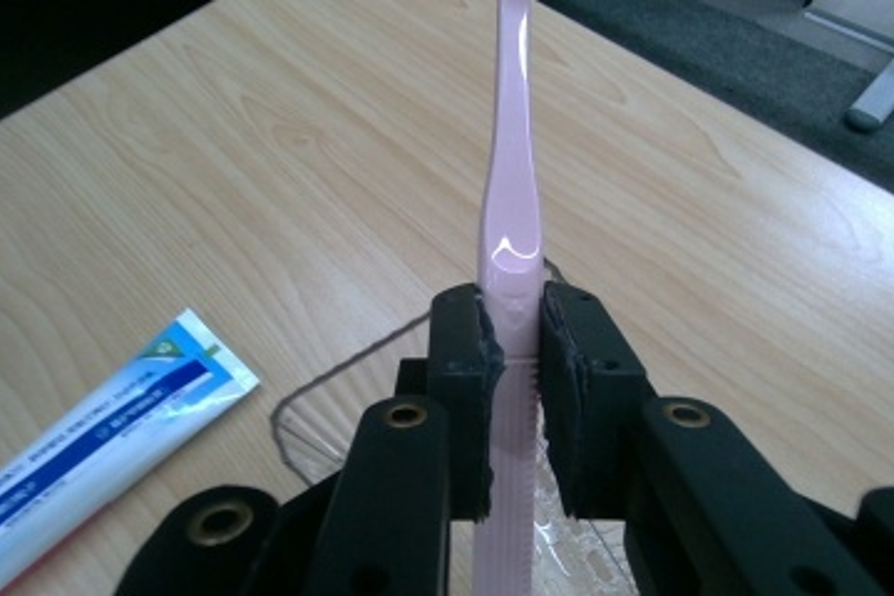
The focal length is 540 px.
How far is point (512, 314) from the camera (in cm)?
9.6
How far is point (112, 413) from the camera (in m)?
0.236
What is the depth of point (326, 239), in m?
0.301
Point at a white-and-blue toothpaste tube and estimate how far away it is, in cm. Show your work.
Position in the image: (185, 378)
Edges: (50, 429), (111, 501)
Apparent size = sqrt((111 - 50)^2 + (501 - 429)^2) = 94 px
Real size: about 4.1 cm
Distance from the camera = focal length * real size / apparent size = 540 * 4.1 / 94 = 23.6 cm
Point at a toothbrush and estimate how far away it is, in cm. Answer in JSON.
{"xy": [510, 234], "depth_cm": 9.4}
